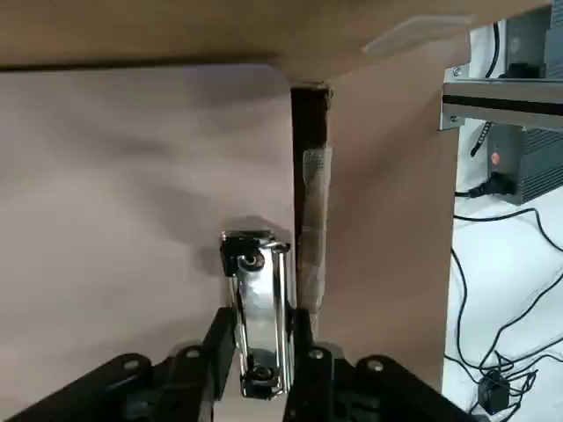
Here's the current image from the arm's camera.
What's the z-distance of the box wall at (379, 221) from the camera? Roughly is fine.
0.48 m.
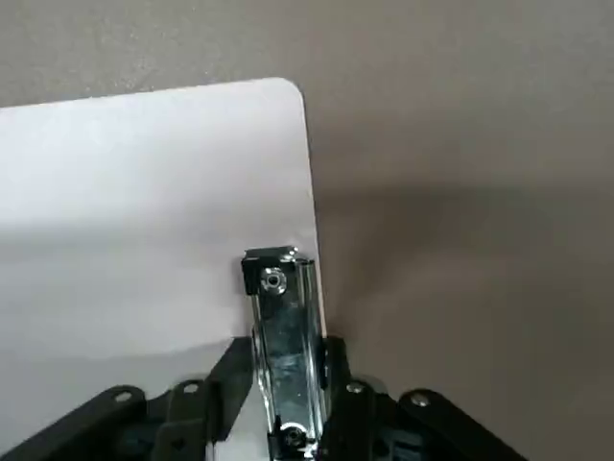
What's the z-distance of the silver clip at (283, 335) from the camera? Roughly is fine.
0.14 m.
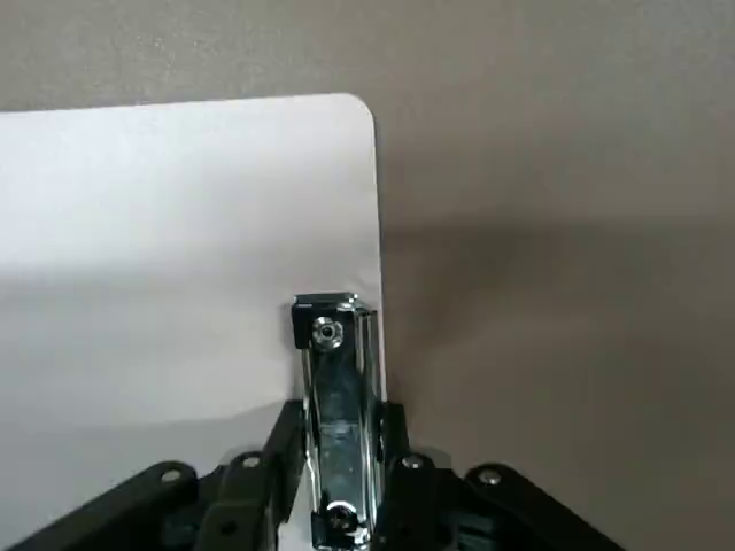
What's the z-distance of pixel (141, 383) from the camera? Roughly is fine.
0.15 m.
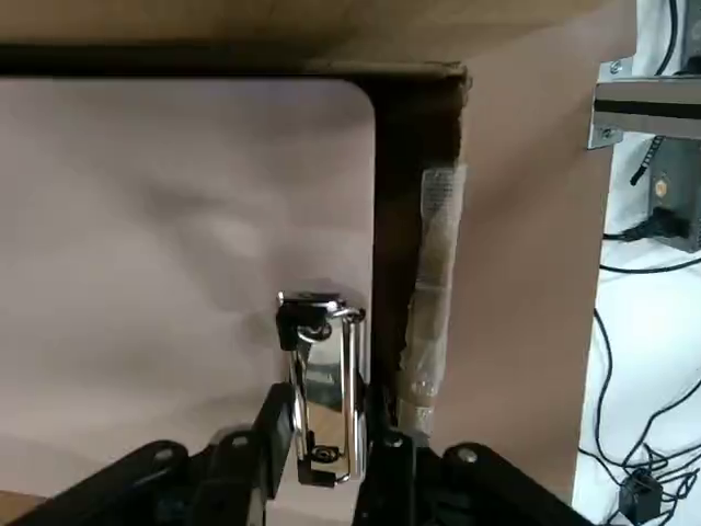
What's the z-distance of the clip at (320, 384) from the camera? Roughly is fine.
0.14 m.
